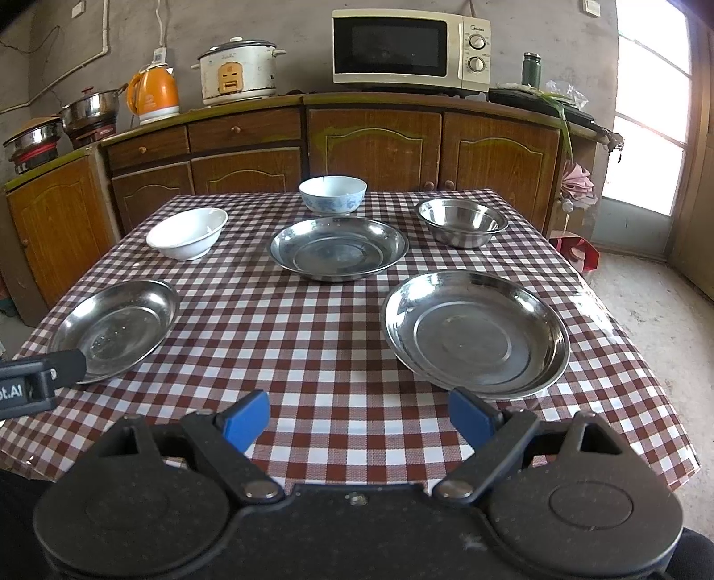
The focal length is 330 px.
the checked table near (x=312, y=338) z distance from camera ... 36.2 cm.
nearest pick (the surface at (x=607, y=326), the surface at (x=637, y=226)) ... The surface at (x=607, y=326).
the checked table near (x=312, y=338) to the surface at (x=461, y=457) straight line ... 20.1 cm.
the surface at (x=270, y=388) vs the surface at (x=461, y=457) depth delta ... 6.5 cm.
